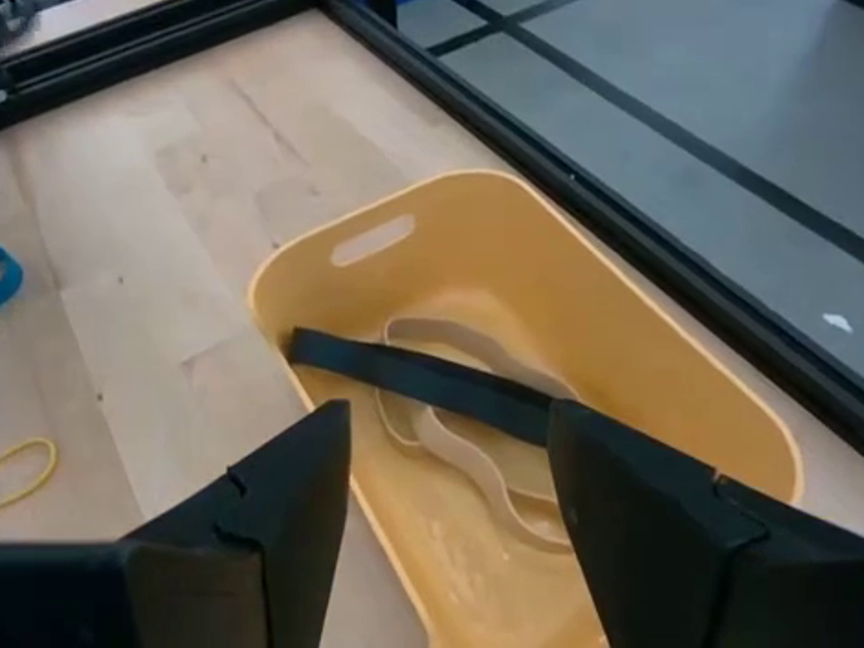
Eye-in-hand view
the yellow bin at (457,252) left-right relation to gripper	right
tool tip to the yellow bin along axis (mm)	218
